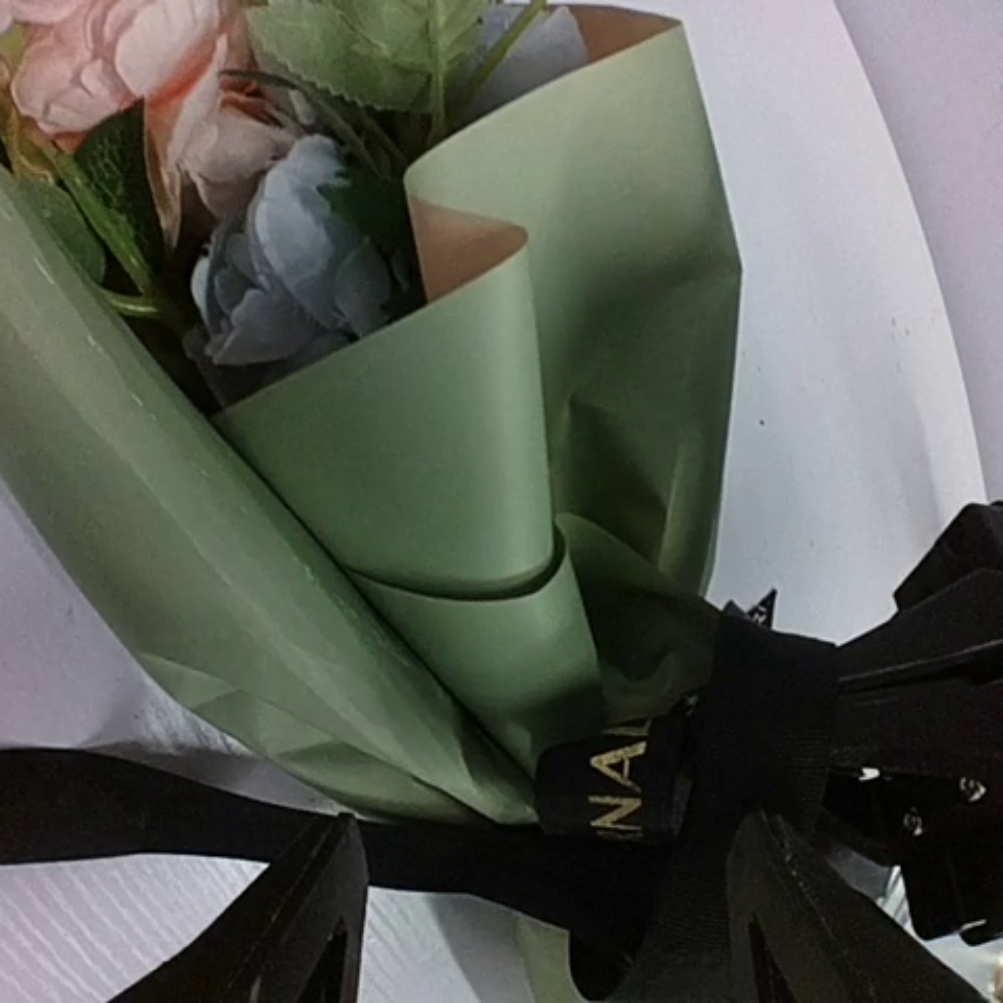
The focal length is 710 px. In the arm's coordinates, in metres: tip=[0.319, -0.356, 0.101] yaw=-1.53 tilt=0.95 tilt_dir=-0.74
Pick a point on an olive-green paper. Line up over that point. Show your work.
Olive-green paper: at (362, 594)
Going straight down, the gripper lands at: (369, 779)
Error right in the picture ≈ -0.008 m
Error up in the picture ≈ 0.037 m
Picture right, in the arm's axes = (cos(yaw), sin(yaw)) = (cos(-1.53), sin(-1.53)) = (0.041, -0.999)
Picture up, in the arm's axes = (-sin(yaw), cos(yaw)) = (0.999, 0.041)
Move = error right * picture right + error up * picture up = -0.008 * (0.041, -0.999) + 0.037 * (0.999, 0.041) = (0.037, 0.010) m
New position = tip + move = (0.319, -0.356) + (0.037, 0.010) = (0.356, -0.346) m
Length of the move = sqrt(0.037^2 + 0.010^2) = 0.038 m
Lined up before the move (within 0.02 m)? 0.038 >= 0.02, so no
